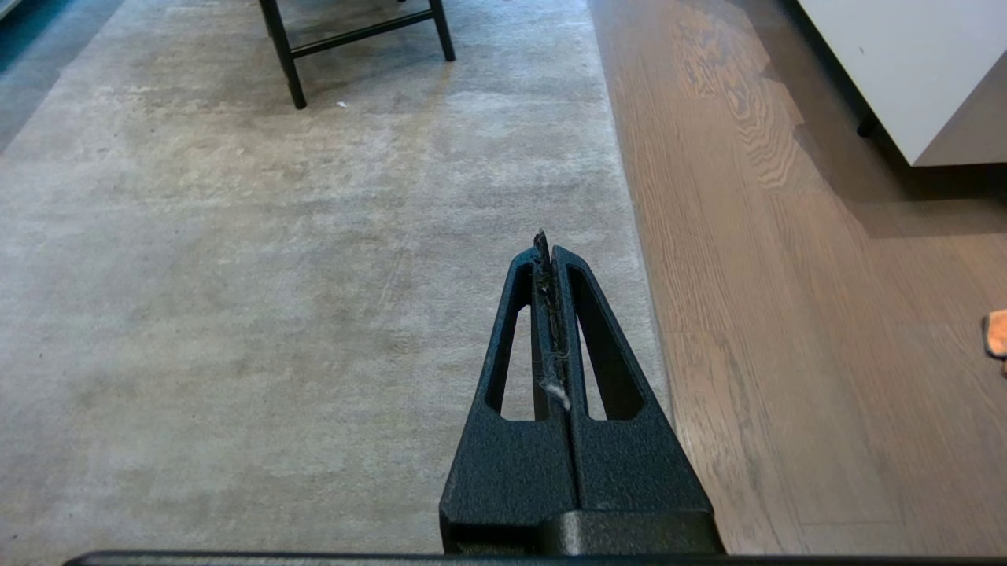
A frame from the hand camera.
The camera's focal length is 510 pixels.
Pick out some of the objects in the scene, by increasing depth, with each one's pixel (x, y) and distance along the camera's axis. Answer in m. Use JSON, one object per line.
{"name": "white cabinet", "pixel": [933, 73], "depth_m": 0.834}
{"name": "gray rug", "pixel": [233, 316], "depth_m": 0.914}
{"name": "black metal chair", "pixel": [287, 55], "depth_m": 1.131}

